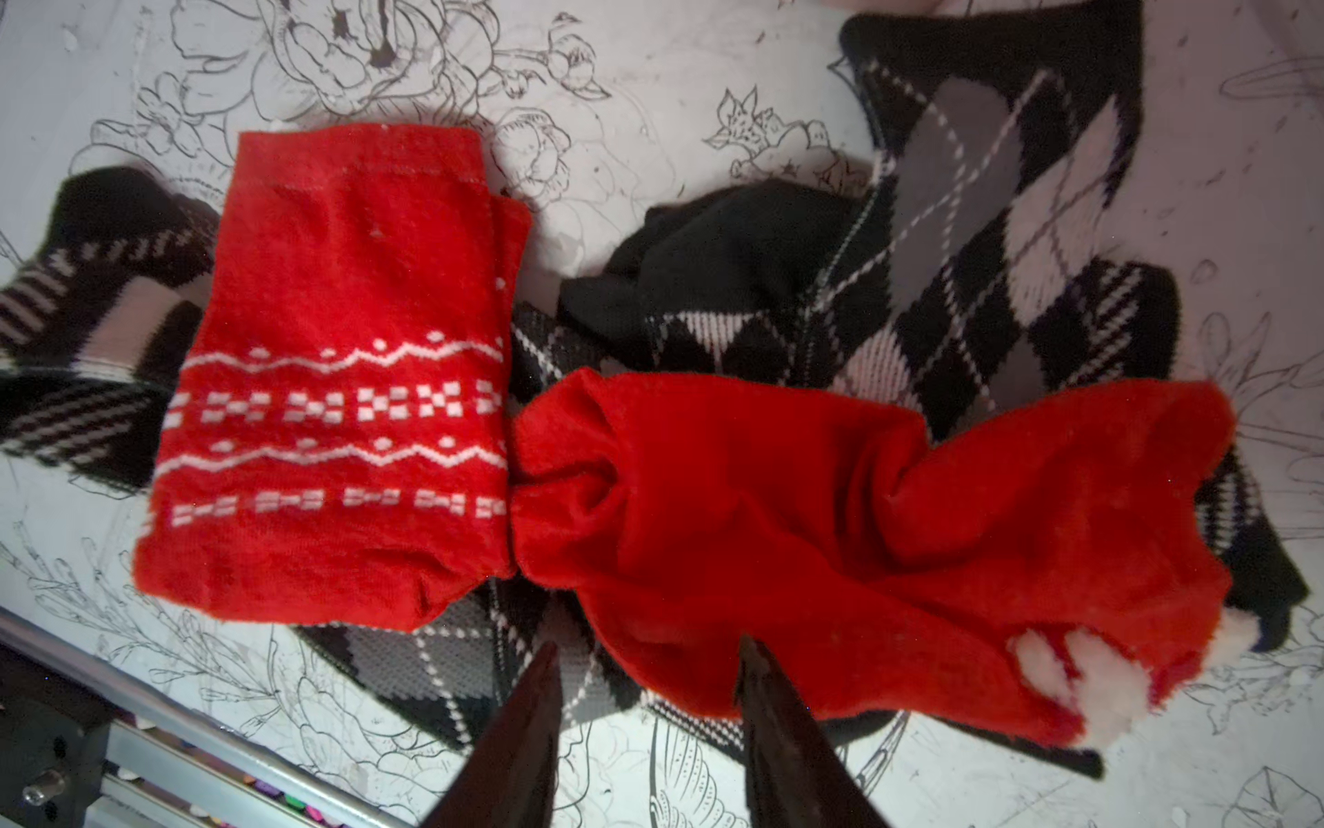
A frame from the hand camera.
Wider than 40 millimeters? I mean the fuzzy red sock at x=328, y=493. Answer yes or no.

yes

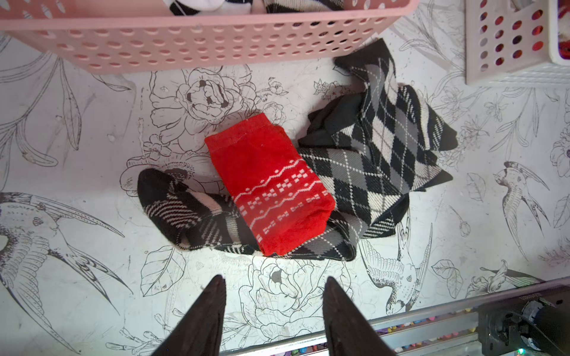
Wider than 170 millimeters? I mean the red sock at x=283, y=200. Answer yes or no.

no

